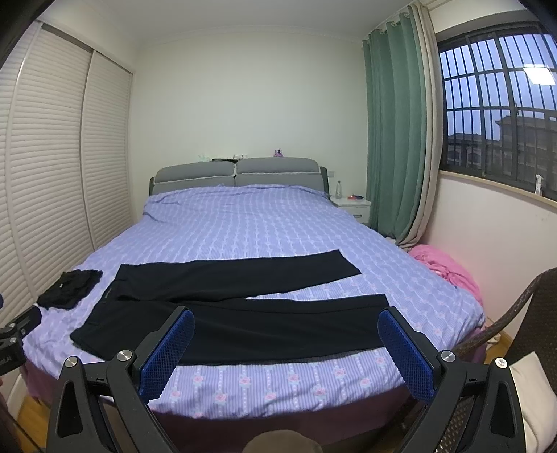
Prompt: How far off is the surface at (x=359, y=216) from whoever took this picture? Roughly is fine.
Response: 241 cm

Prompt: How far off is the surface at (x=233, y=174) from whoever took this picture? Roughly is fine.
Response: 216 cm

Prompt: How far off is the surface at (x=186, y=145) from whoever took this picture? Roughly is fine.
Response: 227 cm

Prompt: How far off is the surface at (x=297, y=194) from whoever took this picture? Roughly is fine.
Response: 194 cm

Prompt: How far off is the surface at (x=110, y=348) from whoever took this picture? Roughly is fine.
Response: 33 cm

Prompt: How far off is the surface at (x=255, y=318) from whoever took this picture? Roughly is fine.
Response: 49 cm

